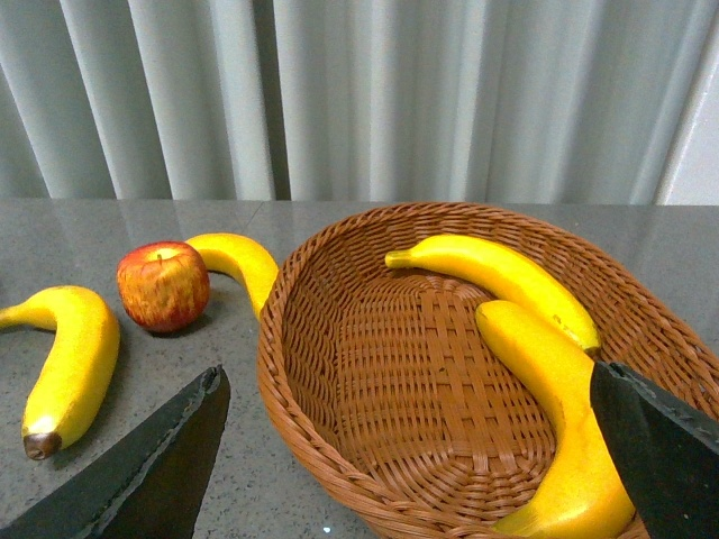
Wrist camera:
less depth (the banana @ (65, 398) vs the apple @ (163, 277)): The banana.
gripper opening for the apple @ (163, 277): 7 centimeters.
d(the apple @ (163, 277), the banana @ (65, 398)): 11 centimeters.
